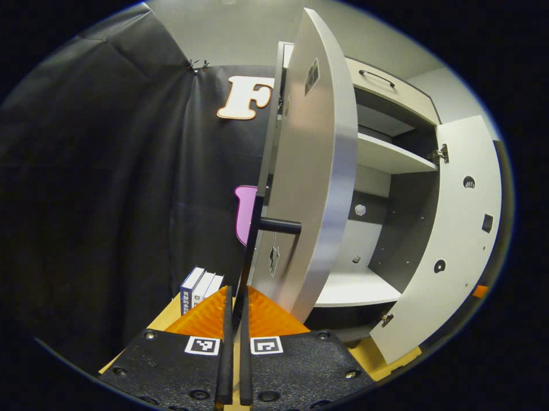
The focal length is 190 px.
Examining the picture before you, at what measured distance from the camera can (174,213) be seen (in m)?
0.766

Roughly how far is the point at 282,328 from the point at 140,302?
3.033 ft

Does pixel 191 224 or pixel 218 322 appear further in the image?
pixel 191 224

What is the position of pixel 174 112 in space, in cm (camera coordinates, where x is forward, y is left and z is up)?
(62.0, 41.4, 47.9)

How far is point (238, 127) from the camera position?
735 millimetres

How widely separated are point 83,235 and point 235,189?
62.3 centimetres

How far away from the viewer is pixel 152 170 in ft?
1.932

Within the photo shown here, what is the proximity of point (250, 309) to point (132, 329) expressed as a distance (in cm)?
103.0

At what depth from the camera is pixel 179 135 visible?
0.710 meters

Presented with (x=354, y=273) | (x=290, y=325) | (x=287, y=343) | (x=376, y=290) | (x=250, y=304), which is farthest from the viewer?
(x=354, y=273)

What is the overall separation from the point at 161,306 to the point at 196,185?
79.4 cm

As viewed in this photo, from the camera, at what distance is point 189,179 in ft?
2.470

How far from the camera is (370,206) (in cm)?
66.8

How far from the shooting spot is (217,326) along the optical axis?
77 mm

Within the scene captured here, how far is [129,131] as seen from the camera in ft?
1.327

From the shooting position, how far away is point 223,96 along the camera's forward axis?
2.343 feet

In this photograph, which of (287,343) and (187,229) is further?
(187,229)

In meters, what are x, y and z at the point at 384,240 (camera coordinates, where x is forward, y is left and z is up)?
(0.637, -0.456, -0.151)

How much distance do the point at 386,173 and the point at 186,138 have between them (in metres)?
0.898

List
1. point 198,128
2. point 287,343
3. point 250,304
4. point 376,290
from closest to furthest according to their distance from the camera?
point 287,343
point 250,304
point 376,290
point 198,128

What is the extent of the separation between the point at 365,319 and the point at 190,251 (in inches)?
34.03

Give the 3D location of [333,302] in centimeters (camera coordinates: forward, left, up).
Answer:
(40.3, -16.8, -28.4)

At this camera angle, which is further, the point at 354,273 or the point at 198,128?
the point at 198,128
